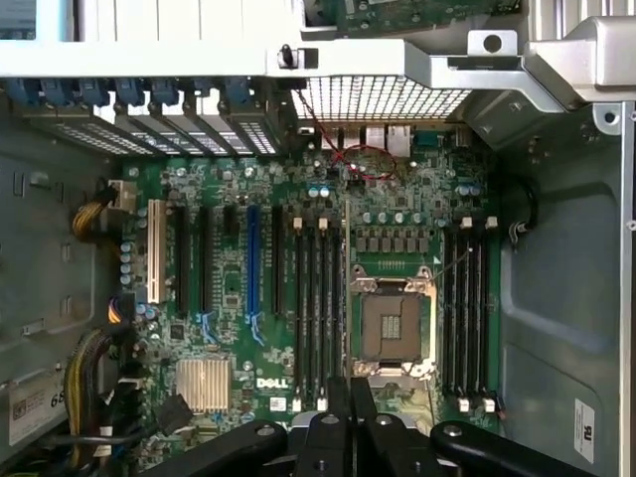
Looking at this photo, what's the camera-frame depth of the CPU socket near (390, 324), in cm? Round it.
~33 centimeters
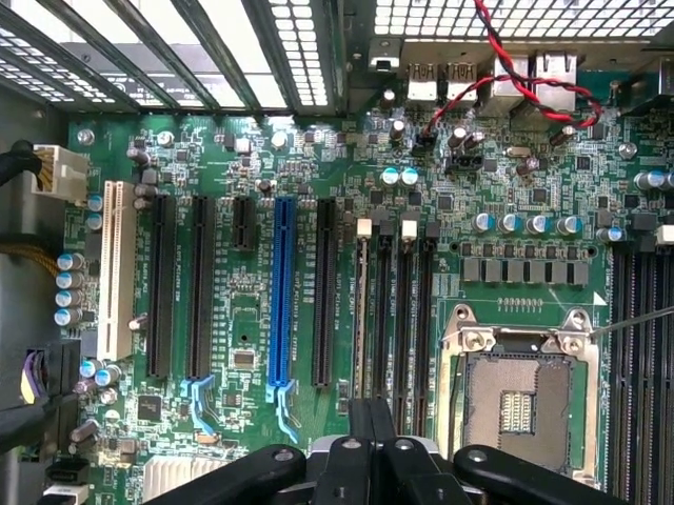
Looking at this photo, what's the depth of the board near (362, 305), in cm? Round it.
~20 centimeters
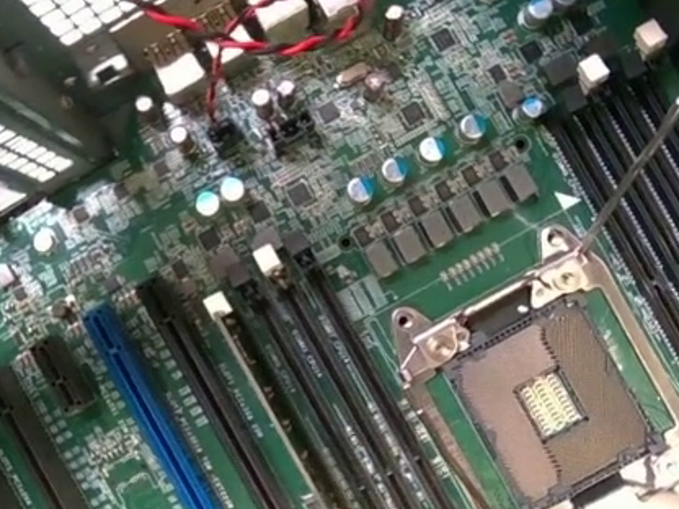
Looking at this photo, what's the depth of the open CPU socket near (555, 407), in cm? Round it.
~21 centimeters
